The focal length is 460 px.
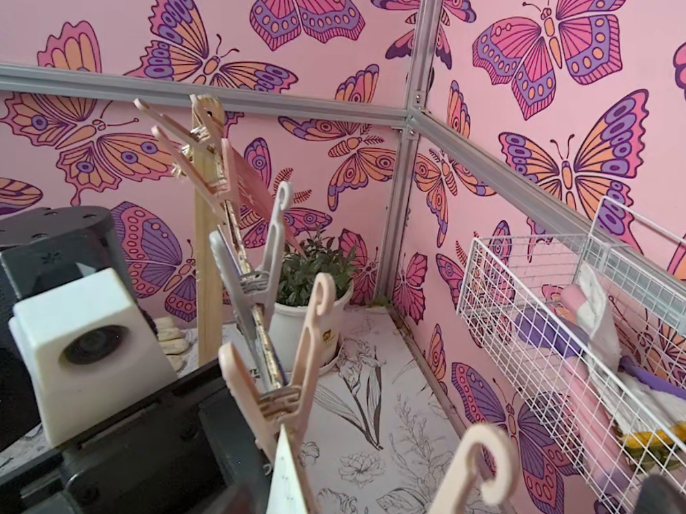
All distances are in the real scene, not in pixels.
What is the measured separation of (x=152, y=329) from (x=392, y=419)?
24.21 inches

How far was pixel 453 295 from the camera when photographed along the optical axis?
0.82 m

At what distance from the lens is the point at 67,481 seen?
20.6 centimetres

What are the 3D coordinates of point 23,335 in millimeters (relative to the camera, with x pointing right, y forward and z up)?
(-105, 189, -25)

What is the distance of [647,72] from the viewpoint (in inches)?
16.65

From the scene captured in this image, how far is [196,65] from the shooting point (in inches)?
31.50

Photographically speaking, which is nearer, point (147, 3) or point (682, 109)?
point (682, 109)

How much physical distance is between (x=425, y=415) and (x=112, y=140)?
0.65m

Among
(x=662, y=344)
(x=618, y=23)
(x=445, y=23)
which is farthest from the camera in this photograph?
(x=445, y=23)

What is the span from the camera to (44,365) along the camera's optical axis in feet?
0.62

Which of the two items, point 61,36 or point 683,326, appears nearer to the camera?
point 683,326

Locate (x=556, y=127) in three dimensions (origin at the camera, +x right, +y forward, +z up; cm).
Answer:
(27.5, 54.9, 15.6)

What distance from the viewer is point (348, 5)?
80.6cm

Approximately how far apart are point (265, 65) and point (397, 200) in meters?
0.34

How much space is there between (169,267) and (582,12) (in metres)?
0.79

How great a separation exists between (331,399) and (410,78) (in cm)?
56.3

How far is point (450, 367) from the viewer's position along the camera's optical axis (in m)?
0.83

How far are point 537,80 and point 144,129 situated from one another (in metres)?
0.62

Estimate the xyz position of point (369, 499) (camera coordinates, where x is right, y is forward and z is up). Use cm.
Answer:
(4.3, 65.2, -30.8)

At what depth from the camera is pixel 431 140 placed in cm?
82.0

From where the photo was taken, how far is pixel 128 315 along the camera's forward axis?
0.644 feet

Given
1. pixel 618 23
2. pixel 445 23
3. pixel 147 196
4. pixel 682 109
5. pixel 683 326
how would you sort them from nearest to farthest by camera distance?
pixel 683 326
pixel 682 109
pixel 618 23
pixel 445 23
pixel 147 196

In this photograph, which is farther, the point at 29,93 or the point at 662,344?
the point at 29,93
